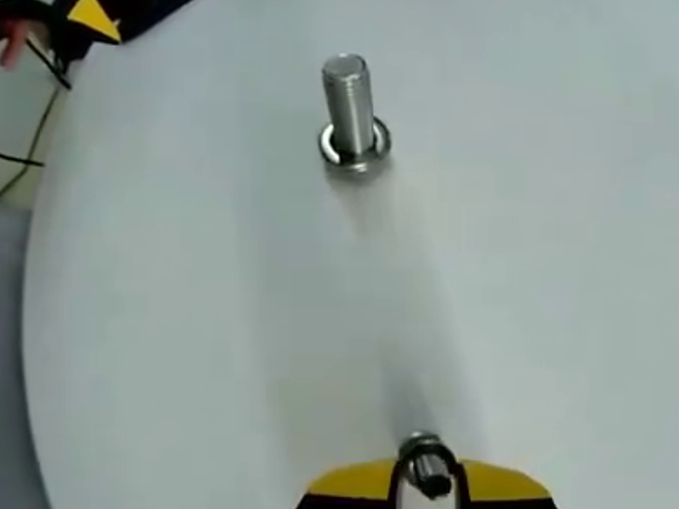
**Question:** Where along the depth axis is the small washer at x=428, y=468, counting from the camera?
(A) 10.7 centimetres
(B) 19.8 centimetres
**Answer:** (A) 10.7 centimetres

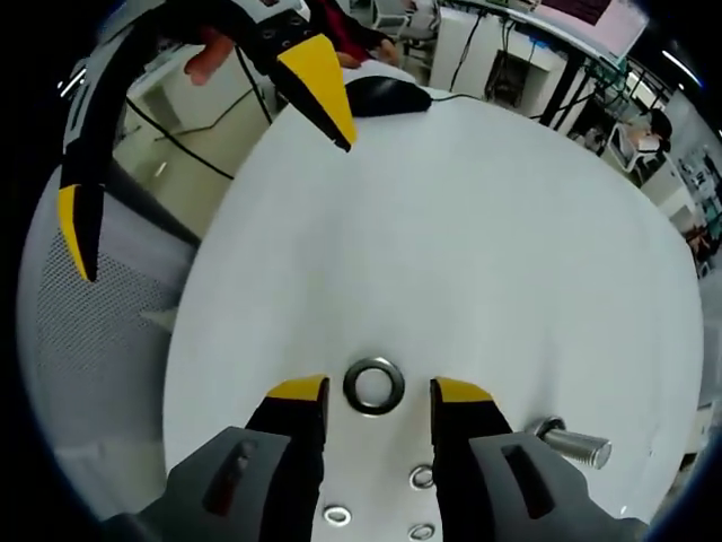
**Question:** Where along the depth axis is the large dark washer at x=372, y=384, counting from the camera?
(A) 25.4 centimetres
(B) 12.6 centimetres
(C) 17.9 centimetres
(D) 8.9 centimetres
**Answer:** (B) 12.6 centimetres

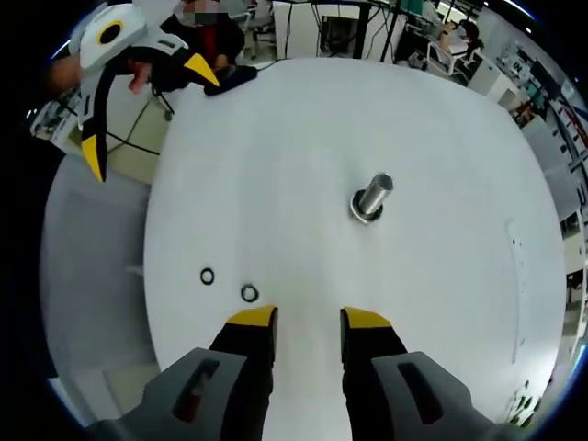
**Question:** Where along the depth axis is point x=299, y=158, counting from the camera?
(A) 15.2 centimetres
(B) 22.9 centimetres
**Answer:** (B) 22.9 centimetres

